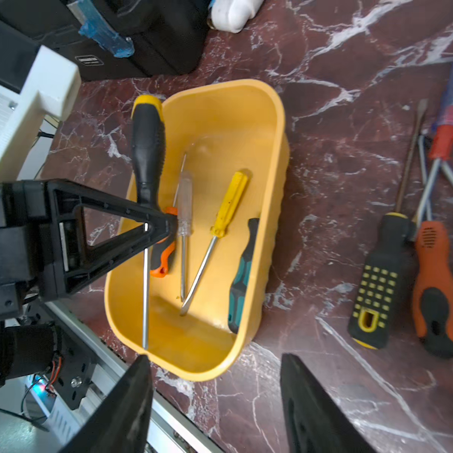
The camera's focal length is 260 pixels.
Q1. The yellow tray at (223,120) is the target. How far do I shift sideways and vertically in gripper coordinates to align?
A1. right by 0.3 in, up by 2.2 in

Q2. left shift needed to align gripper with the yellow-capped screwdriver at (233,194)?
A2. no

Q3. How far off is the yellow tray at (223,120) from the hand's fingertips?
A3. 9.8 in

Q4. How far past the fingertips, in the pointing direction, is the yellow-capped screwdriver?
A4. 7.4 in

